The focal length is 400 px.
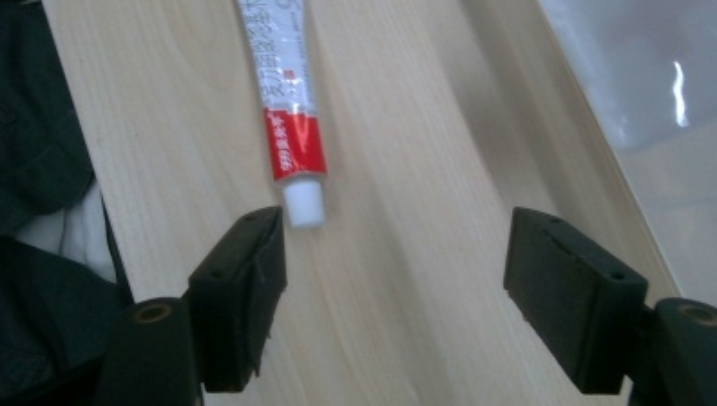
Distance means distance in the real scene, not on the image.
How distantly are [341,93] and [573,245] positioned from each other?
0.400ft

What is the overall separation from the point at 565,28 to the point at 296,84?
0.315 ft

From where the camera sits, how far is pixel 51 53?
0.778ft

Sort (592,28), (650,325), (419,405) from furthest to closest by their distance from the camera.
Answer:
(419,405)
(592,28)
(650,325)

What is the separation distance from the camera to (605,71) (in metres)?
0.121

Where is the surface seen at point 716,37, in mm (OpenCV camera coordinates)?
(94, -44, 103)

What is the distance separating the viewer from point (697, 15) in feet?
0.348

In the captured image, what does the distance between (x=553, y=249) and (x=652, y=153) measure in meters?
0.136

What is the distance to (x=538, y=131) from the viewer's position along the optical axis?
0.576 feet

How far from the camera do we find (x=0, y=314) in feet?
0.694

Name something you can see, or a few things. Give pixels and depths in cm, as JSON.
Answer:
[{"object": "tube", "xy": [288, 98], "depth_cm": 15.3}]

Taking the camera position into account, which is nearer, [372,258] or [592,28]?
[592,28]

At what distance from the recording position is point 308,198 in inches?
5.91

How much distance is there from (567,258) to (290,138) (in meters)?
0.104

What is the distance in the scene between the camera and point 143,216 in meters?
0.164

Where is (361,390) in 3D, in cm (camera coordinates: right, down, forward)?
(0.1, 7.6, 15.9)

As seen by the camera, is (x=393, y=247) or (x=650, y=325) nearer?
(x=650, y=325)

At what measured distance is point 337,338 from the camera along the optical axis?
161 mm
